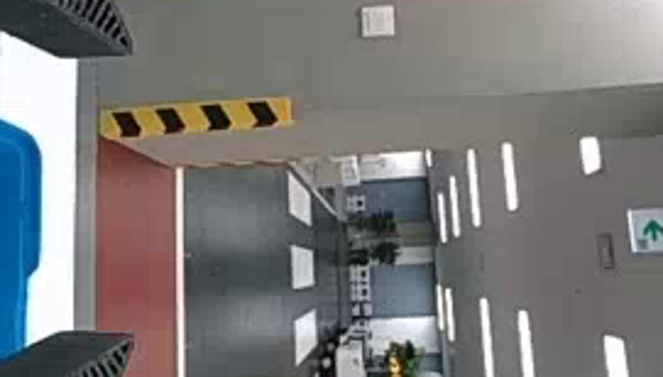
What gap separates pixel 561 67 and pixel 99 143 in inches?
75.40

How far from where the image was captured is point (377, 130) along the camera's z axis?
2.383 metres

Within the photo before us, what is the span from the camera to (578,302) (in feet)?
14.609

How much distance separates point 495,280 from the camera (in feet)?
25.166

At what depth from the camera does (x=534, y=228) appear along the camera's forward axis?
5587 millimetres

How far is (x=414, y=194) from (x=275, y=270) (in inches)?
256.18

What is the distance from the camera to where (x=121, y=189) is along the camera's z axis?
2477 mm

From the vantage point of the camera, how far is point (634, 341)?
3.447 meters

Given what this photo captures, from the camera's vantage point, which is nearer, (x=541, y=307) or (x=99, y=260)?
(x=99, y=260)

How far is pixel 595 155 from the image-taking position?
12.897 ft

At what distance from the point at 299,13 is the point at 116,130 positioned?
89.7cm

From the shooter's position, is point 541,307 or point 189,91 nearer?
point 189,91

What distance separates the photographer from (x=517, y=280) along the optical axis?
641.2 centimetres

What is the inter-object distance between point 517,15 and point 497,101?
1.108 feet

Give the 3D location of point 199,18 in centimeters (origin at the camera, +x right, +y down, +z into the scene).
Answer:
(-54.7, -70.3, 218.4)

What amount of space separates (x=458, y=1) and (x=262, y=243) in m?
3.652

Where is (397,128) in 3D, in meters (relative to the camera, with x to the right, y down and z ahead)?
(0.287, -0.263, 2.341)

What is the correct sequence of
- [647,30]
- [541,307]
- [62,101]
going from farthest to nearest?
[541,307], [647,30], [62,101]

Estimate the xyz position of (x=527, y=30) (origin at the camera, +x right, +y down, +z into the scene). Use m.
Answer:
(0.748, -0.605, 2.046)

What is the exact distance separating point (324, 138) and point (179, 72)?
701 mm

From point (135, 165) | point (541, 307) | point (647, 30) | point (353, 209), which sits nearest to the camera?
point (647, 30)

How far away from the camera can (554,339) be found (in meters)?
5.170

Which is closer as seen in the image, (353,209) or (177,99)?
(177,99)
